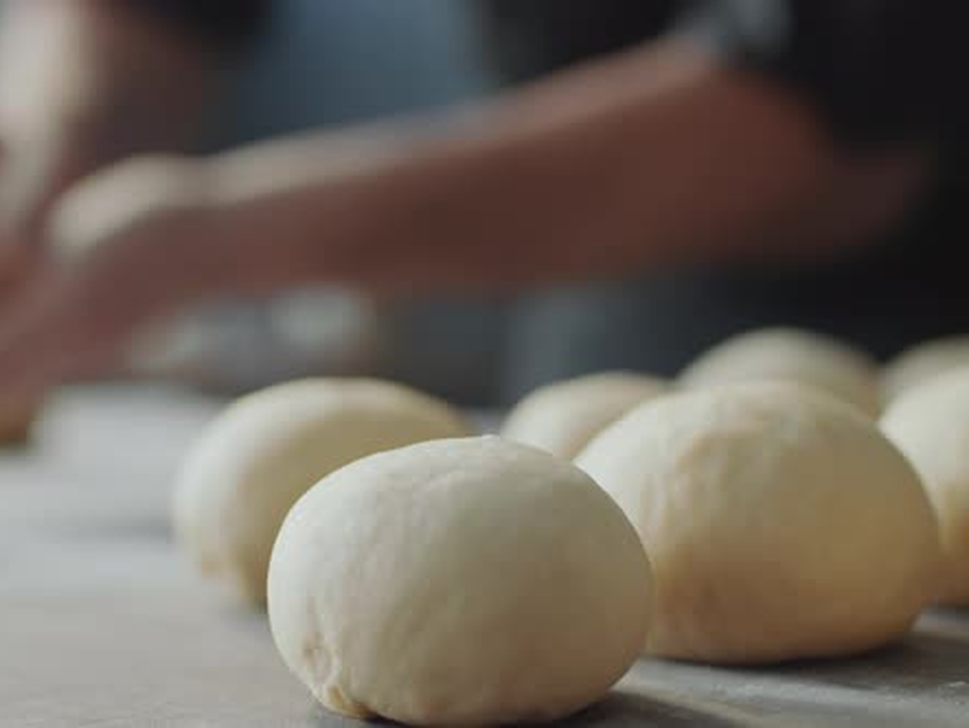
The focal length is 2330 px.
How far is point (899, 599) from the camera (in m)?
0.552
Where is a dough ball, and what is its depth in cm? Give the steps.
Pixel: (770, 522)
Edge pixels: (595, 439), (928, 597)
Apparent span = sqrt((928 - 595)^2 + (597 - 439)^2) = 369 px
Actual span ≈ 8.7 cm
Distance from the camera = focal length * actual span / apparent span = 2330 * 8.7 / 369 = 54.9 cm
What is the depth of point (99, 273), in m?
0.804
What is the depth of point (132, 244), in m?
0.809
